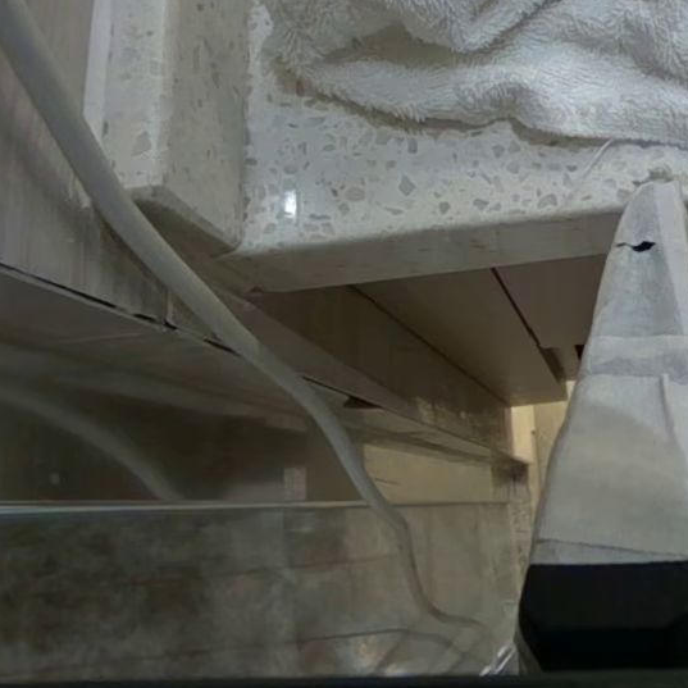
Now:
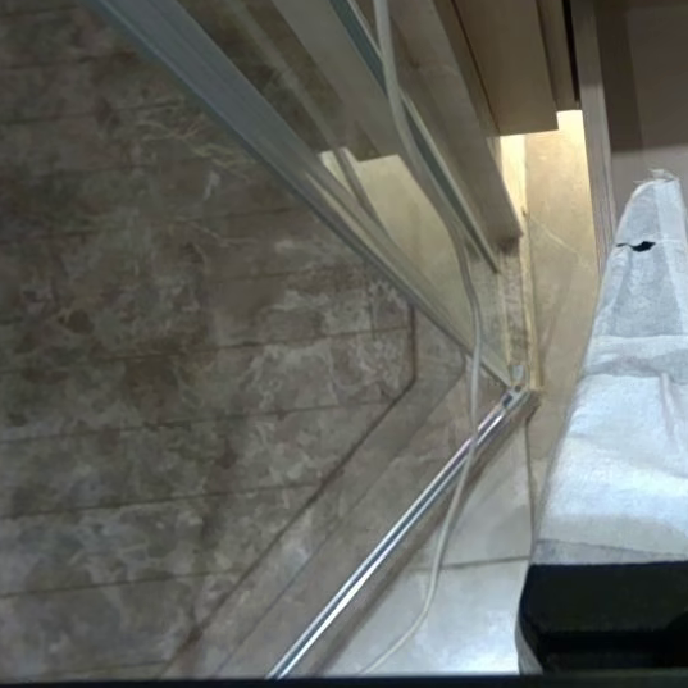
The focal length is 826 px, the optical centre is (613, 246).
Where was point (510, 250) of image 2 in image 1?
[519, 478]
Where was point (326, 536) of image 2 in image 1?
out of view
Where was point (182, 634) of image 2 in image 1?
out of view
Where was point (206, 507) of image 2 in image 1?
out of view
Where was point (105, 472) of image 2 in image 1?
out of view
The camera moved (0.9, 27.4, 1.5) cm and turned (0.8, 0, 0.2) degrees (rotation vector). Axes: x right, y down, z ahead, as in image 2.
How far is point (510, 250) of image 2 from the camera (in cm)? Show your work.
Same point in image 1: (519, 478)
Lens distortion: small
With the camera's turn undone = (519, 478) rotated by (-0.8, 0, -0.2) degrees = (519, 491)
Parallax in y = 491 - 250 = 241 px
Pixels from centre = 491 - 246 = 245 px
Depth = (focal length × move down - pixels from centre × move ahead) / parallax = (826 × 27.4 - 245 × 1.5) / 241 = (22632.4 - 367.5) / 241 = 22264.9 / 241 = 92.4 cm
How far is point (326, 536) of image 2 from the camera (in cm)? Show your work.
Same point in image 1: out of view, so can't triangulate
Estimated depth ≈ 84.6 cm
